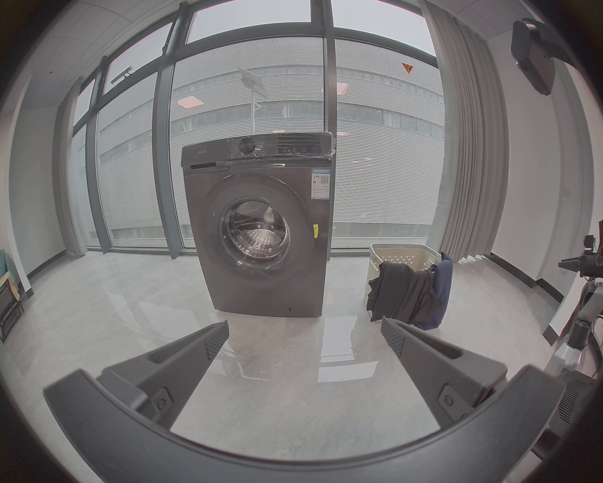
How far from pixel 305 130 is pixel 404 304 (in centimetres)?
130.5

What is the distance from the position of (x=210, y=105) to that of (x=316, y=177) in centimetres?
130.3

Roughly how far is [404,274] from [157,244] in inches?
86.24

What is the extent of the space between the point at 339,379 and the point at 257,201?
2.426 feet

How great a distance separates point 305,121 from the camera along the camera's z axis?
1.081 metres

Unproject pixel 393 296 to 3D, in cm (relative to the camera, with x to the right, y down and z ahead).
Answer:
(38.9, 22.7, 60.9)

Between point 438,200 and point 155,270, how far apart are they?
255.2 cm

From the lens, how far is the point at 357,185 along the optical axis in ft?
4.242

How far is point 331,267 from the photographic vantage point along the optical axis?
1.279 meters

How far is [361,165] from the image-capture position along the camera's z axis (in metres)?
1.230

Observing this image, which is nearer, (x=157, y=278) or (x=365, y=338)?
(x=365, y=338)

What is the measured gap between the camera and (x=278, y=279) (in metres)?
0.671

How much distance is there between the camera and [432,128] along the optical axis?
1.050 metres

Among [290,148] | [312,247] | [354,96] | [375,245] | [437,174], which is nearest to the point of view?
[290,148]

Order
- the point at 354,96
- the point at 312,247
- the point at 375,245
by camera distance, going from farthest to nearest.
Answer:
the point at 354,96 → the point at 375,245 → the point at 312,247

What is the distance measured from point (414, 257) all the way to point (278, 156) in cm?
90.3

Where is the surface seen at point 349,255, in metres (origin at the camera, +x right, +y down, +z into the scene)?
(0.436, 0.128, 1.441)

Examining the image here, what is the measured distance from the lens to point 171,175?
3.979ft

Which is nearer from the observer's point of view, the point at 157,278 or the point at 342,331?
the point at 342,331

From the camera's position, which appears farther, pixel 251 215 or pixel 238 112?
pixel 238 112

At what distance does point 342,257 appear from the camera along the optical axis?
1.444 m

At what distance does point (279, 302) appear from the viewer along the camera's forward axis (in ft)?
2.450

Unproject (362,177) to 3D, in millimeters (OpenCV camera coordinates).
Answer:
(518, -540, 1266)
